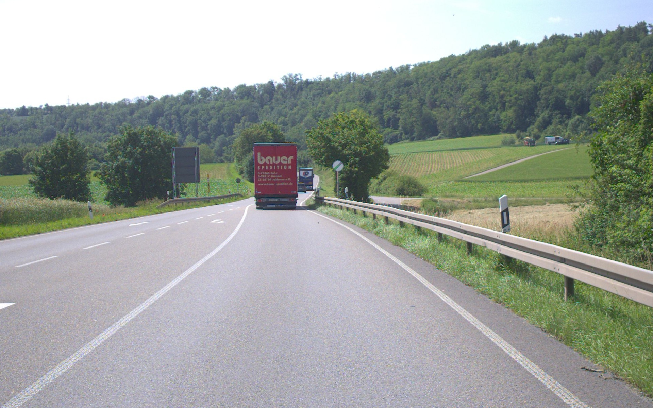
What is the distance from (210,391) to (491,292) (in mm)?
7943

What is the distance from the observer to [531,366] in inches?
387

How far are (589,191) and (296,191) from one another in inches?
1700

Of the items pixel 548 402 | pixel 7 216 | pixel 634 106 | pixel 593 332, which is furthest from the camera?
pixel 7 216

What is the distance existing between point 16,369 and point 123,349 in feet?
4.37

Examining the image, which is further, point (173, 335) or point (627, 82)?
point (627, 82)

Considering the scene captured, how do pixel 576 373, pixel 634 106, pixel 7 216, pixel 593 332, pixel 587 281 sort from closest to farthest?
pixel 576 373
pixel 593 332
pixel 587 281
pixel 634 106
pixel 7 216

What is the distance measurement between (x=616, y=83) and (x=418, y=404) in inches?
658

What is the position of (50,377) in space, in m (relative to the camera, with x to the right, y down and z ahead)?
(-2.16, 1.39, 9.18)

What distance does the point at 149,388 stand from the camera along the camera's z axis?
28.6 feet

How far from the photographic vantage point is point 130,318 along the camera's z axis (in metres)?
13.1

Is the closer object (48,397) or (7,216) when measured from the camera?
(48,397)

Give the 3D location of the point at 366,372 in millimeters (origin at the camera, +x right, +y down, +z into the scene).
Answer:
(343, 1411, 9561)

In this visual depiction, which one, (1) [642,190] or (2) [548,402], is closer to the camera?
(2) [548,402]

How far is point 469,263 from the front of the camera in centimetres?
1930

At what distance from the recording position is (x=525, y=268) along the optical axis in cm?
1718

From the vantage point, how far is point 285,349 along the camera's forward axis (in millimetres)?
10639

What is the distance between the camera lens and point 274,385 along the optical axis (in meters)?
8.83

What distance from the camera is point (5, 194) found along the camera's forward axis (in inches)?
1676

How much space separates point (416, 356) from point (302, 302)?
4776mm

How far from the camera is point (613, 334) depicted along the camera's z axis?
10620 mm

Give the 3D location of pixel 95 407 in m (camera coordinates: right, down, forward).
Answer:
(-1.57, 1.41, 7.98)

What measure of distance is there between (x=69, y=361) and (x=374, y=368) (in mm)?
2632
